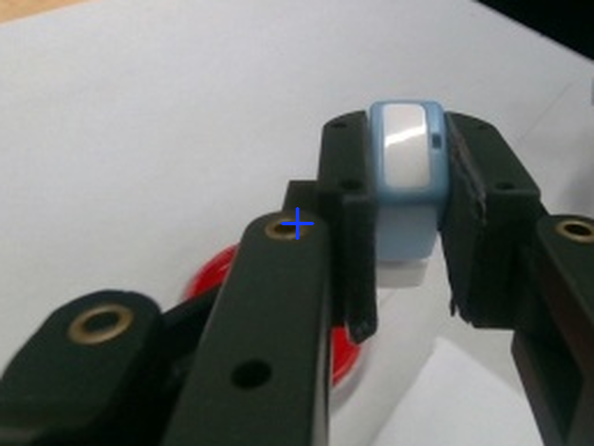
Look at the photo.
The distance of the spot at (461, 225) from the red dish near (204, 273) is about 14.5 cm.
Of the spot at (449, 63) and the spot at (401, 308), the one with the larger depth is the spot at (449, 63).
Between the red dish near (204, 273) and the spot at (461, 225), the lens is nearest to the spot at (461, 225).
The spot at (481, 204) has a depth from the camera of 8.1 cm.
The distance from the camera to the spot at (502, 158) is 8.9 cm.
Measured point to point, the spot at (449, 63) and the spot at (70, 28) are 27.8 cm apart.
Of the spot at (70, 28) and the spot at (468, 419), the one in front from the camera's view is the spot at (468, 419).
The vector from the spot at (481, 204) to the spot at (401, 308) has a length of 16.2 cm.
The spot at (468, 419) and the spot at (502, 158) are 15.2 cm apart.
